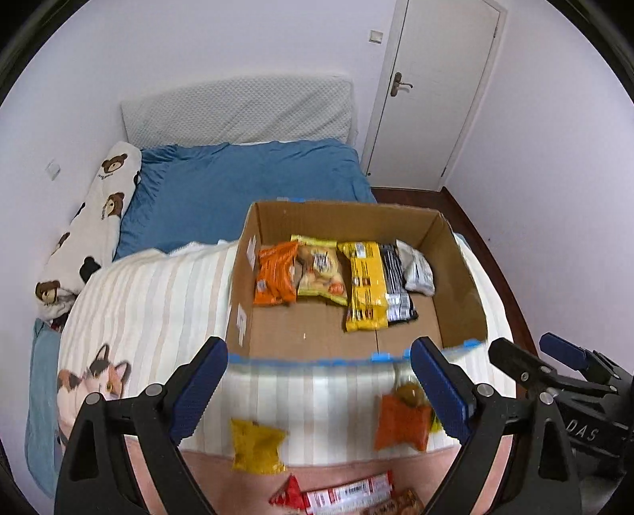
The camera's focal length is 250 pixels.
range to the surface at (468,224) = 198.2 cm.
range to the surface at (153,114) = 108.8 cm.
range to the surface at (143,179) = 106.5 cm.
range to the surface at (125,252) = 79.1 cm.
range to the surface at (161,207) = 95.6 cm.
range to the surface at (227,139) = 138.9 cm.
